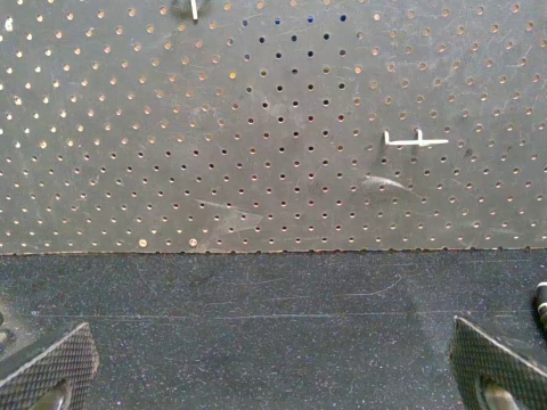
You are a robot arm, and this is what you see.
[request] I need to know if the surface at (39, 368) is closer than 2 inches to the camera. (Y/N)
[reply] N
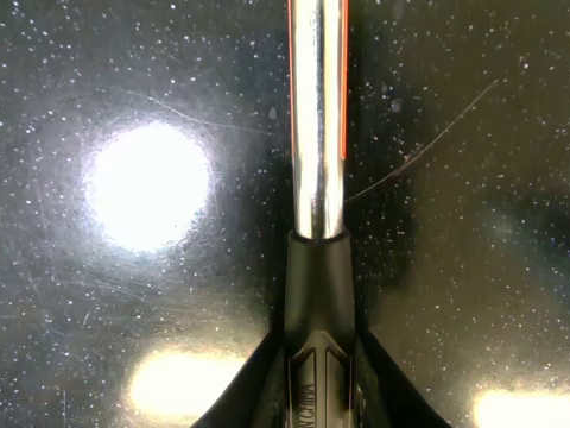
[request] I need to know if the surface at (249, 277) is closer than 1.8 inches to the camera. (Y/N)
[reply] N
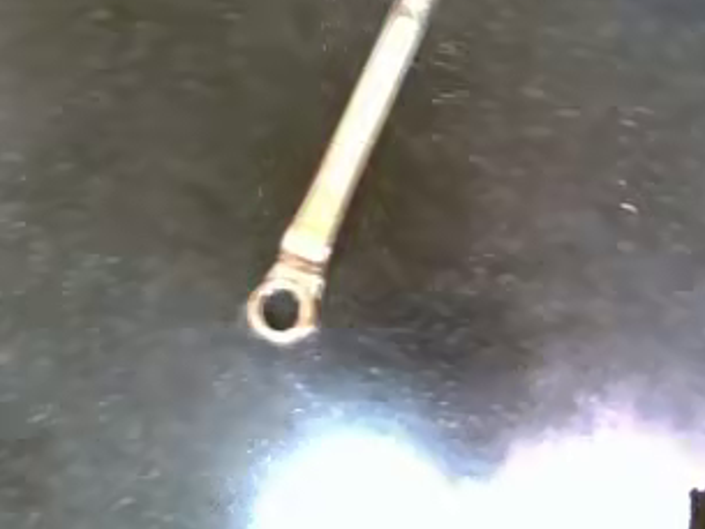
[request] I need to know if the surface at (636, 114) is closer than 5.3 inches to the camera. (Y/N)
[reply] N
